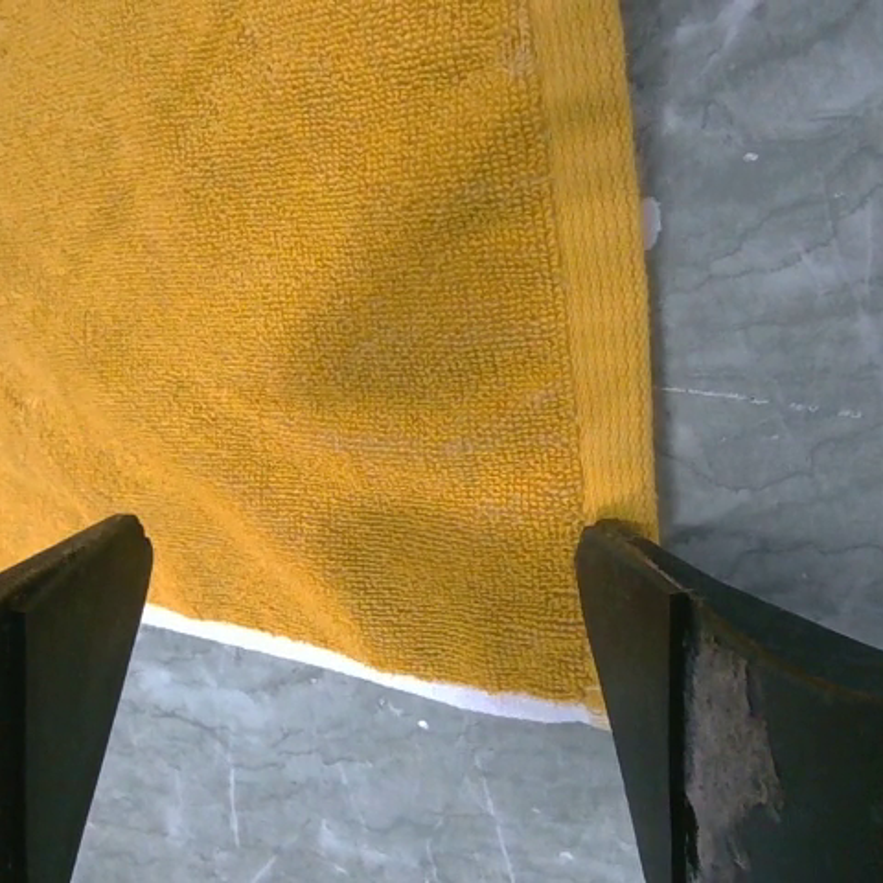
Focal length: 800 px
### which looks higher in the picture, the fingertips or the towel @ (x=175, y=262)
the towel @ (x=175, y=262)

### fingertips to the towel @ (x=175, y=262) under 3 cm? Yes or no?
no

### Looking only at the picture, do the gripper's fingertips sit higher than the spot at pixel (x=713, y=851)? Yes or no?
yes

